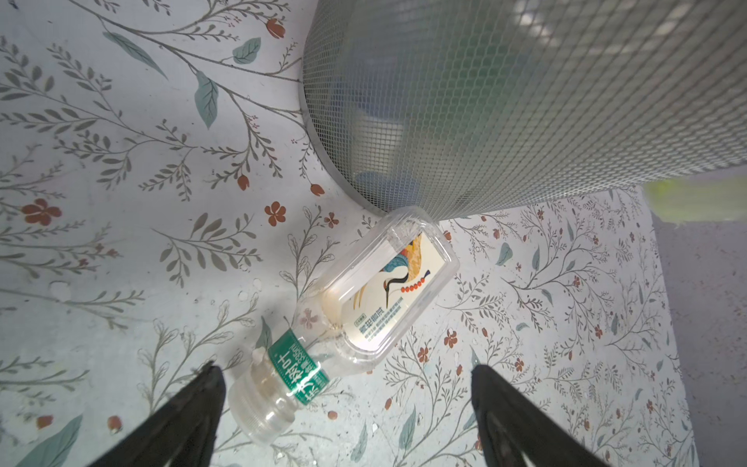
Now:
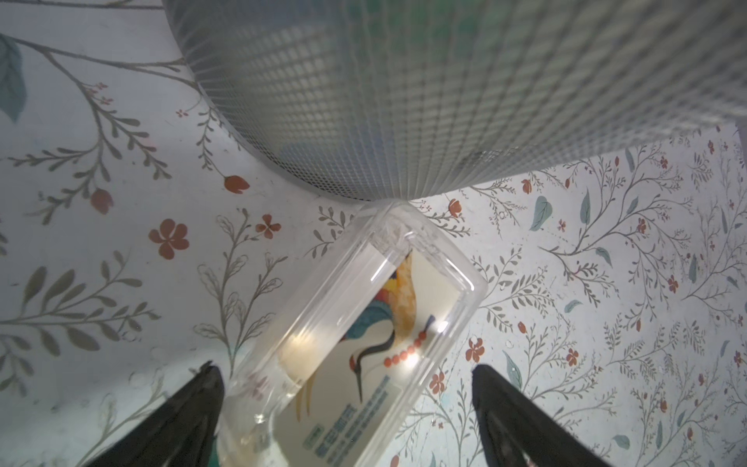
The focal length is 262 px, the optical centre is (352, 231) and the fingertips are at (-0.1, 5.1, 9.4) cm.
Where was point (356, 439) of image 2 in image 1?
[381, 328]
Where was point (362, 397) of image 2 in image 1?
[388, 305]
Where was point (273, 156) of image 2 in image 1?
[350, 177]
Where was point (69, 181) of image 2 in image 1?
[229, 167]
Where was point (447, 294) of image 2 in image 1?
[438, 261]
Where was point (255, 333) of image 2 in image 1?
[314, 285]
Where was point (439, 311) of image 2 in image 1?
[432, 268]
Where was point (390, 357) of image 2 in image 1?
[404, 287]
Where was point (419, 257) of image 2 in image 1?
[425, 237]
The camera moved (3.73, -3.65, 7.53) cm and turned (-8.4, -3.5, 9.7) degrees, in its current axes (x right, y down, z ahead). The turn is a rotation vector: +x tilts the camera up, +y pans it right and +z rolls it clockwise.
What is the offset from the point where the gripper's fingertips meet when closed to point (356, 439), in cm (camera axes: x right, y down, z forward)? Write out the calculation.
Match in image 1: (381, 328)
Lens distortion: small
Without the rotation = (381, 328) rotated by (8.4, 3.5, -9.7) degrees = (408, 280)
Shift in y = 280 - 439 = -159 px
Pixels from centre = 280 - 231 = 49 px
Depth = (focal length * move down - pixels from centre * move ahead) / shift = (262 * (-3.65) - 49 * 7.53) / (-159) = (-956.3 - 368.97) / (-159) = -1325.27 / (-159) = 8.3 cm
Right of the camera: about 0.2 cm
Down from the camera: about 6.2 cm
From the fingertips = (right, down, depth) - fingertips = (0.2, 6.2, 8.3) - (-0.1, 5.1, 9.4) = (0.3, 1.1, -1.1) cm
Between the fingers? yes
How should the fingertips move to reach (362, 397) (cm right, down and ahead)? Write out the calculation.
Match in image 1: (388, 305)
Lens distortion: small
Without the rotation = (388, 305) rotated by (8.4, 3.5, -9.7) degrees = (412, 257)
Shift in y = 257 - 397 = -140 px
Pixels from centre = 257 - 231 = 26 px
Depth = (focal length * move down - pixels from centre * move ahead) / shift = (262 * (-3.65) - 26 * 7.53) / (-140) = (-956.3 - 195.78) / (-140) = -1152.08 / (-140) = 8.2 cm
Right of the camera: about 0.3 cm
Down from the camera: about 4.9 cm
From the fingertips = (right, down, depth) - fingertips = (0.3, 4.9, 8.2) - (-0.1, 5.1, 9.4) = (0.4, -0.2, -1.2) cm
Between the fingers? yes
